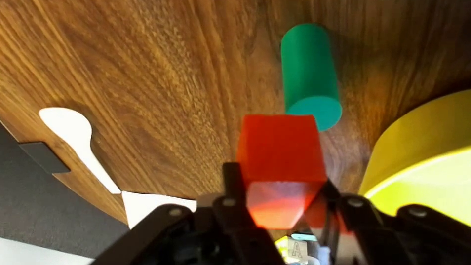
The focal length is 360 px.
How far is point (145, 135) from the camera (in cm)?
31.5
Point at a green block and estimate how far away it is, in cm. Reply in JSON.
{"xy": [309, 70], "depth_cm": 18.9}
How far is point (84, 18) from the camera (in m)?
0.22
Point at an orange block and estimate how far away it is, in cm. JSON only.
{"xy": [281, 149], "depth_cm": 14.0}
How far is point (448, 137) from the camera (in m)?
0.21
